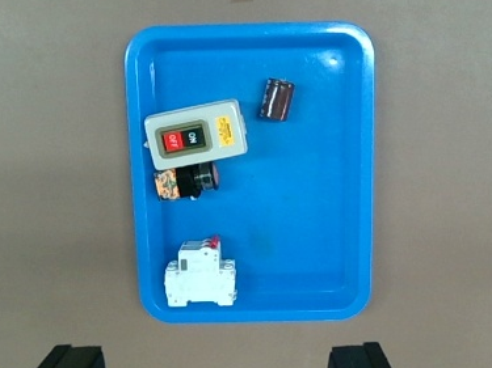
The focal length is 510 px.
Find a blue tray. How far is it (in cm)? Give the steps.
Pixel: (290, 206)
Edge pixels: (248, 24), (255, 321)
Span in the image = sqrt((255 - 248)^2 + (321 - 24)^2) = 297 px
Physical span: about 32.9 cm
Depth = focal length * physical span / span in the image = 510 * 32.9 / 297 = 56.5 cm
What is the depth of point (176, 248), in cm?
59.7
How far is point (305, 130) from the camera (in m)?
0.57
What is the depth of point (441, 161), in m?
0.58
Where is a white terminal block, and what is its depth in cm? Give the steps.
Pixel: (197, 278)
Edge pixels: (165, 272), (235, 270)
Span in the image = sqrt((235 - 165)^2 + (272 - 270)^2) = 70 px
Physical span: about 7.7 cm
Depth = focal length * physical span / span in the image = 510 * 7.7 / 70 = 56.1 cm
